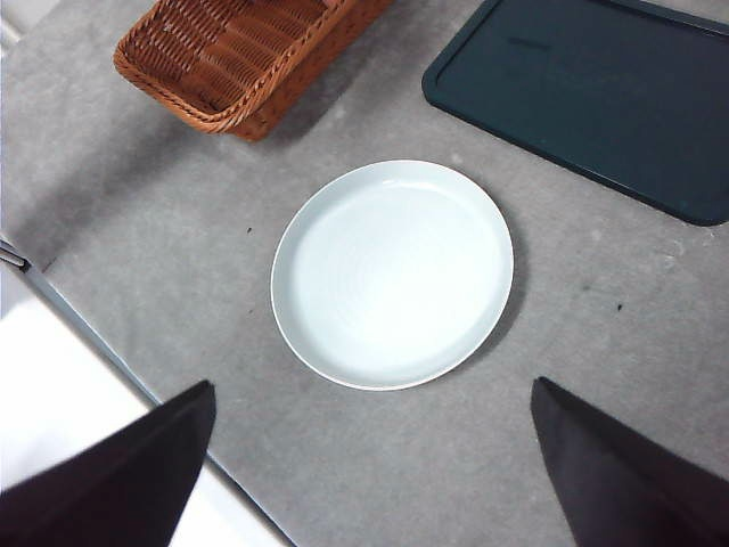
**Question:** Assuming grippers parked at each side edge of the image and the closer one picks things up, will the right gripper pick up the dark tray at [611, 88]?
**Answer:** yes

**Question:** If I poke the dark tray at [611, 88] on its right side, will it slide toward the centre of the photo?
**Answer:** yes

